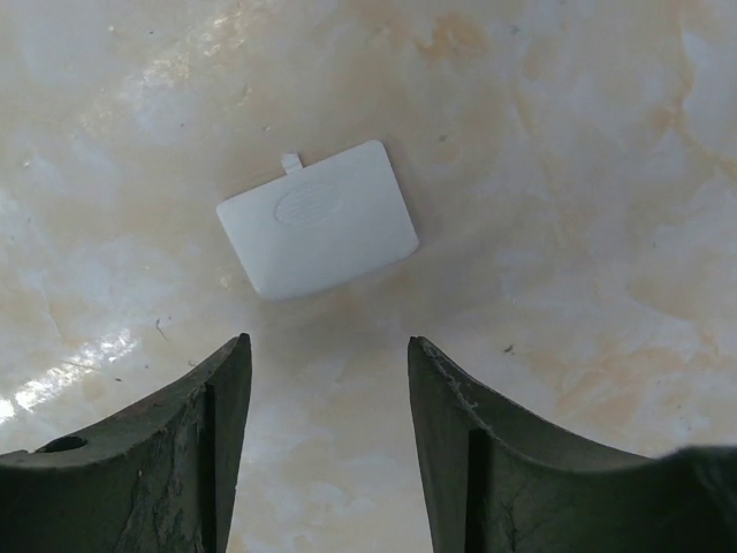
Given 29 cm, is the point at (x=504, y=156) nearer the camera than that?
yes
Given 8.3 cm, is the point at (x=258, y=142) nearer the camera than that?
no
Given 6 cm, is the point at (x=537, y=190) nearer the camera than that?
no
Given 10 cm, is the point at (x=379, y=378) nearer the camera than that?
no
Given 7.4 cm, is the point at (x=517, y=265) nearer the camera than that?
no
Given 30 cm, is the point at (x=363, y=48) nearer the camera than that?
yes
